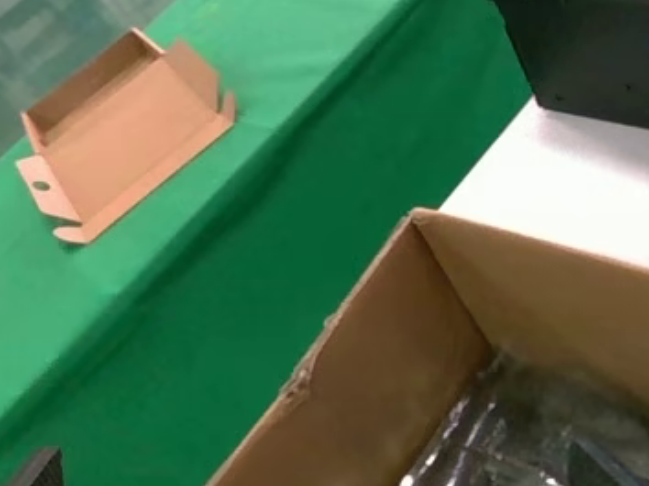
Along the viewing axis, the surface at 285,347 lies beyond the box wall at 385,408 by 0.524 m.
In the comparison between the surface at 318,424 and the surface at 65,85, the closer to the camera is the surface at 318,424.
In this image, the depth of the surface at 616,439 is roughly 0.393 m.
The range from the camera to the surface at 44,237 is 0.958 m.
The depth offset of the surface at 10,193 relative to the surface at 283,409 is 0.749 m.
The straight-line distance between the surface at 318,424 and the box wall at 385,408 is 0.051 m.
